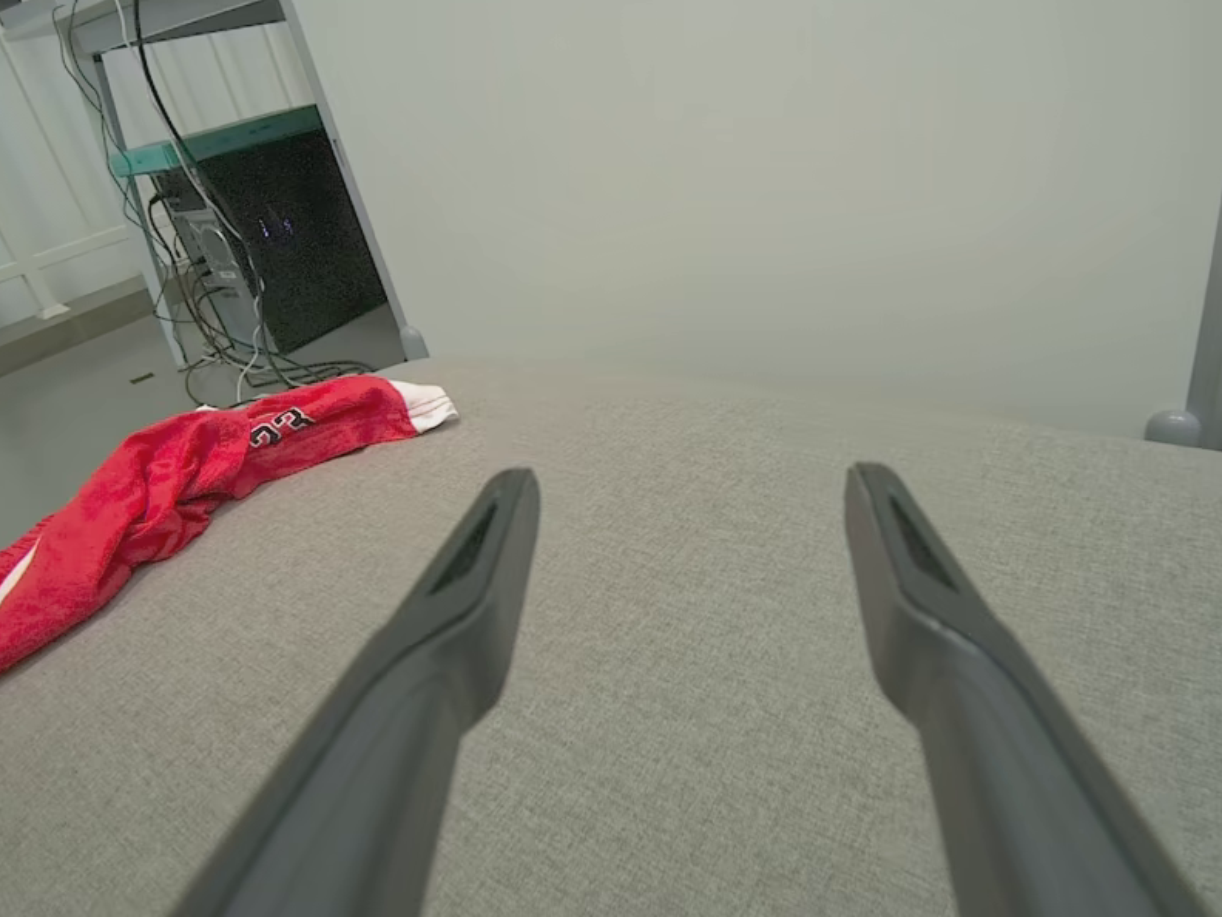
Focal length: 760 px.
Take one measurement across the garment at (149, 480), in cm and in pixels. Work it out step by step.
Real size ≈ 6.8 cm
Opposite edges: (126, 439), (184, 543)
Size in the image = √((184 - 126)² + (543 - 439)²) = 119 px
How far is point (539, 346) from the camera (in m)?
0.984
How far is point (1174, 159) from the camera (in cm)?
52.9
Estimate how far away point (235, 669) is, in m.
0.318
